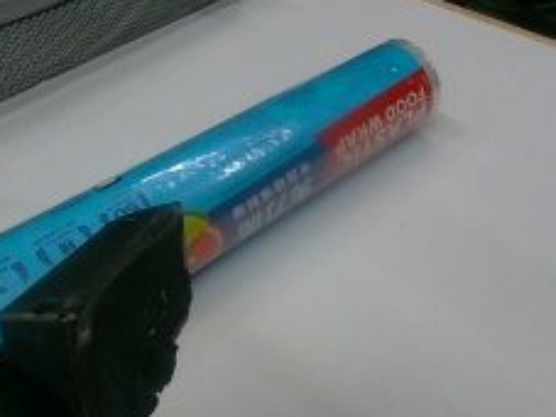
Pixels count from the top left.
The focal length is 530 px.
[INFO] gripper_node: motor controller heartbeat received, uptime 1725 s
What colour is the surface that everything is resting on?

The surface is white.

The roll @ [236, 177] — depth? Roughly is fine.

Around 263 mm

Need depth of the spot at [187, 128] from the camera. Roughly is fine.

Around 373 mm

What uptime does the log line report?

The log line reports an uptime of 1725 s.

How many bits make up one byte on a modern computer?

Eight bits

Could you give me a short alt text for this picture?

A packaged roll of plastic food wrap lies on a white surface, with a dark gripper finger in front of it.

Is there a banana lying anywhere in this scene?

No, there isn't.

